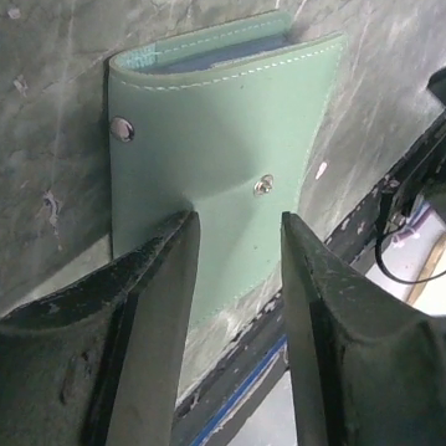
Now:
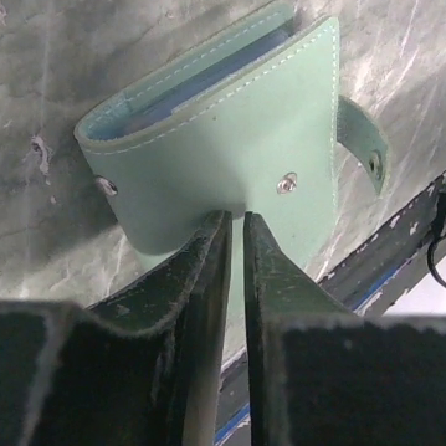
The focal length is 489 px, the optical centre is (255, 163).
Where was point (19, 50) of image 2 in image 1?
[36, 117]
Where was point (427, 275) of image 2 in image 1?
[373, 268]
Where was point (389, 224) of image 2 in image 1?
[340, 227]
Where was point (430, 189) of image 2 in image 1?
[374, 191]
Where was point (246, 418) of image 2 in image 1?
[220, 422]
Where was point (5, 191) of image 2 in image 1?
[19, 246]
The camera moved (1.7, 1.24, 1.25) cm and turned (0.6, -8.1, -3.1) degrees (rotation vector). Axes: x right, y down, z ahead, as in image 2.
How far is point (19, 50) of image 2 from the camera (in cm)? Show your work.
In image 1: (36, 117)
Lens distortion: small
With the camera's turn undone = (36, 117) rotated by (-0.6, 8.1, 3.1) degrees = (117, 115)
Disparity in x = 117 - 19 = 98 px
Pixels from centre = 117 - 255 = -138 px
Depth = (focal length × move right - pixels from centre × move ahead) / disparity = (489 × 1.7 - (-138) × 1.25) / 98 = (831.3 - (-172.5)) / 98 = 1003.8 / 98 = 10.2 cm
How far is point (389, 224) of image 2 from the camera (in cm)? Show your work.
In image 1: (340, 227)
Lens distortion: small
With the camera's turn undone = (340, 227) rotated by (-0.6, 8.1, 3.1) degrees = (410, 241)
Disparity in x = 410 - 389 = 21 px
Pixels from centre = 410 - 255 = 155 px
Depth = (focal length × move right - pixels from centre × move ahead) / disparity = (489 × 1.7 - 155 × 1.25) / 21 = (831.3 - 193.75) / 21 = 637.55 / 21 = 30.4 cm
